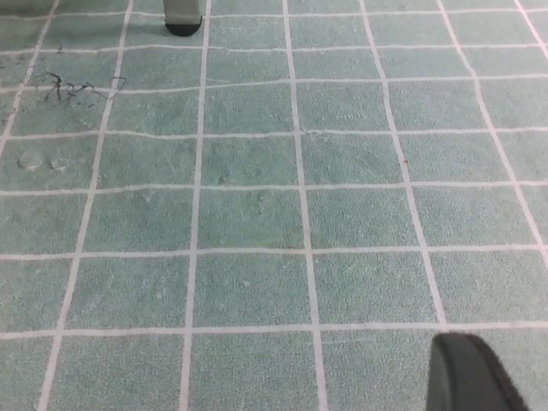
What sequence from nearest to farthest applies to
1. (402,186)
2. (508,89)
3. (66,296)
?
(66,296) < (402,186) < (508,89)

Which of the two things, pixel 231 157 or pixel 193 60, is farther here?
pixel 193 60

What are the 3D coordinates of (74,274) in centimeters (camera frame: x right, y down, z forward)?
(-8.0, 2.8, 28.2)

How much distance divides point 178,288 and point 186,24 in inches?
7.82

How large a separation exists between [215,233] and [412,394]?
0.10 meters

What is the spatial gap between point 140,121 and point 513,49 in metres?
0.22

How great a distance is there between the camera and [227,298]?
275mm

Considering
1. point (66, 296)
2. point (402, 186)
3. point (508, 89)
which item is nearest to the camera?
point (66, 296)

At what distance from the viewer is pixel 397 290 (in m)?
0.28

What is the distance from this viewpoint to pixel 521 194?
32.4 centimetres

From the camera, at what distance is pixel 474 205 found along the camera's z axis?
0.32m

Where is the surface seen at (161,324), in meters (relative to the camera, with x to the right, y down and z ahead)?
(-0.042, 0.045, 0.265)

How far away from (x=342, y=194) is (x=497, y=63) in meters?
0.14

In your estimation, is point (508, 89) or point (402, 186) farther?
point (508, 89)

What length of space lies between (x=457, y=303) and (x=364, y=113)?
0.13m

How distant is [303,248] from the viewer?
29.6 cm

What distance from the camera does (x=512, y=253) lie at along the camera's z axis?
0.30 metres

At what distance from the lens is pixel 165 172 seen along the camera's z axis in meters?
0.33

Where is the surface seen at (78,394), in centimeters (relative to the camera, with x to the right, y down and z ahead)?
(-6.8, 6.5, 24.3)

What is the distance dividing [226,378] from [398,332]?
2.61 inches

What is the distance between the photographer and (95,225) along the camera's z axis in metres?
0.30

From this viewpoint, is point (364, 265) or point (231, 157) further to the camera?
point (231, 157)

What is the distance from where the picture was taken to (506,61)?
1.333ft
